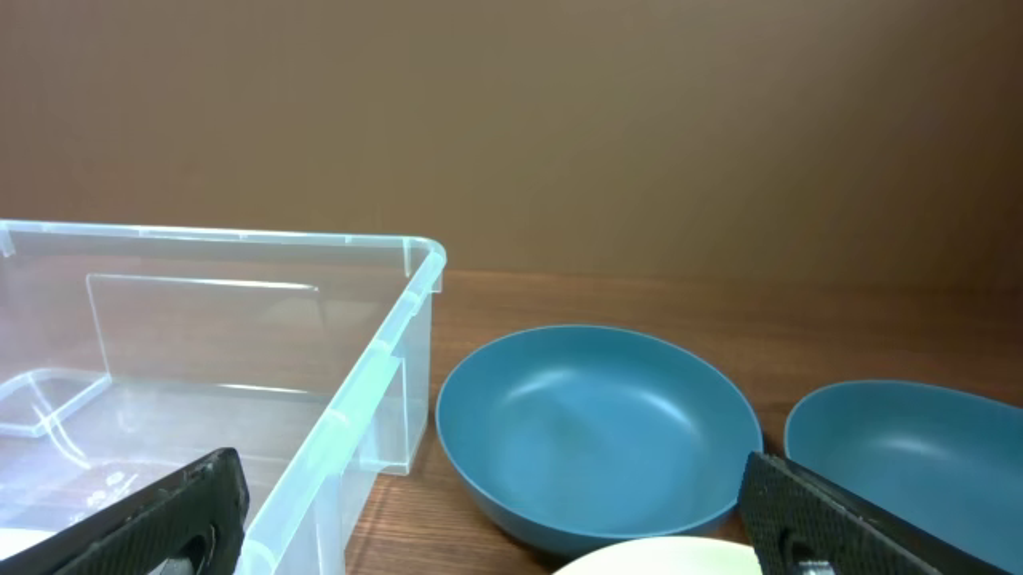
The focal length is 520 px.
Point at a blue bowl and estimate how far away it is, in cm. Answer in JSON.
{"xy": [598, 430], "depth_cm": 37.8}
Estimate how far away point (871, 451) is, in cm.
35.1
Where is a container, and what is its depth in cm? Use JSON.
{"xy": [200, 341], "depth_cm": 40.4}
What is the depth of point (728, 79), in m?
0.523
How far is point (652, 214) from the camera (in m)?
0.592
